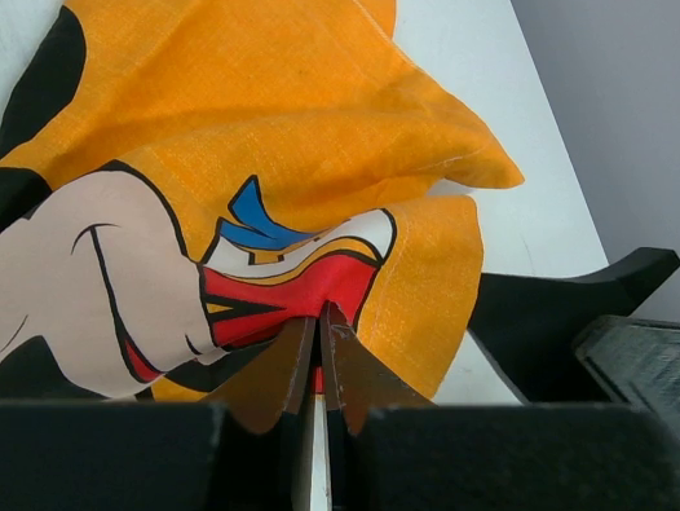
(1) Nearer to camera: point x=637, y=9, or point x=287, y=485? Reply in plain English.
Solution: Point x=287, y=485 is nearer.
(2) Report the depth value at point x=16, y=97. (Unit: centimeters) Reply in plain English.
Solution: 25.6 centimetres, roughly.
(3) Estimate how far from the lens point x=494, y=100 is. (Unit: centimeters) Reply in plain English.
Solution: 51.7 centimetres from the camera.
